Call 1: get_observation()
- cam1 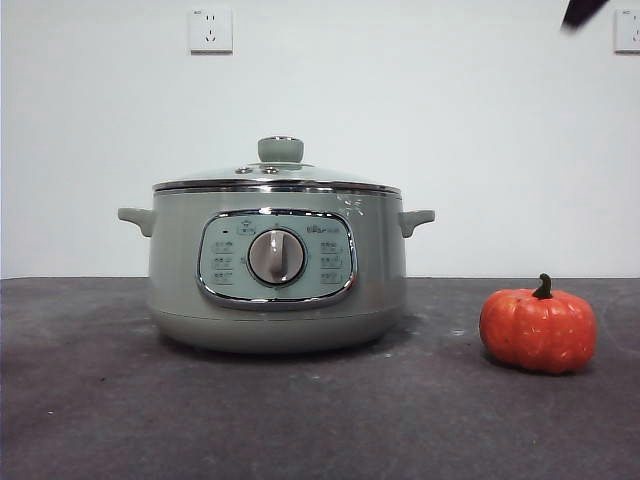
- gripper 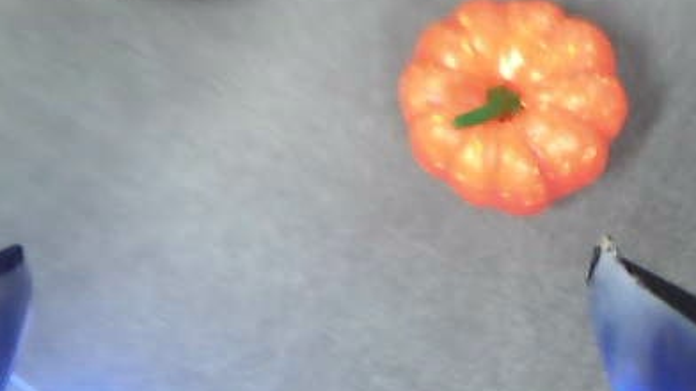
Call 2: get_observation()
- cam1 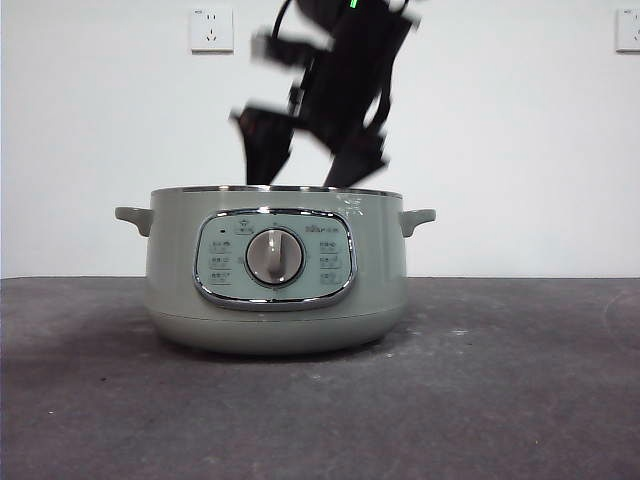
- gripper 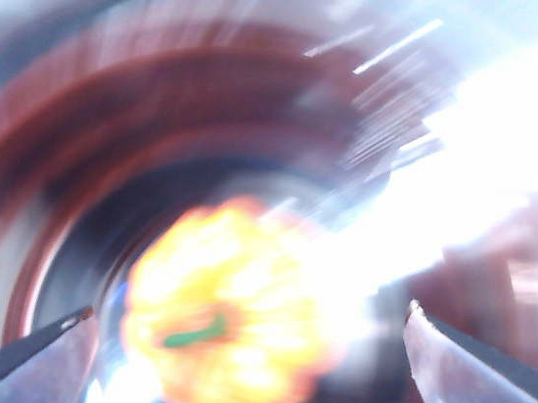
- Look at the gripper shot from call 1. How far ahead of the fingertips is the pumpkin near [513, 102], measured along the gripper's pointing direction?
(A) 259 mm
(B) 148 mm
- B
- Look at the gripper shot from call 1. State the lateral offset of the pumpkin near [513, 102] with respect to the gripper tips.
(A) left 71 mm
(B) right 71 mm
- B
